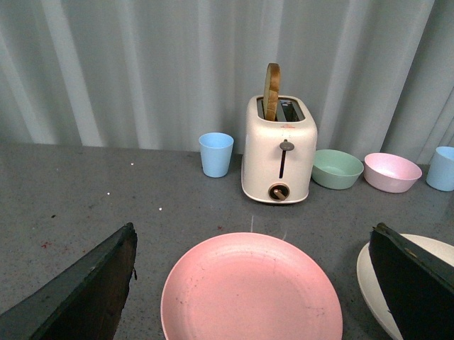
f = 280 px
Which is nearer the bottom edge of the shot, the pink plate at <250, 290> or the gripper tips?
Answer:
the pink plate at <250, 290>
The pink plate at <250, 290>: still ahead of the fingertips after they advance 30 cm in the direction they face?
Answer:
nope
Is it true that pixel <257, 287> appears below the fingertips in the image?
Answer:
yep
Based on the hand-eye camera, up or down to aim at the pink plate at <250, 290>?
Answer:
down
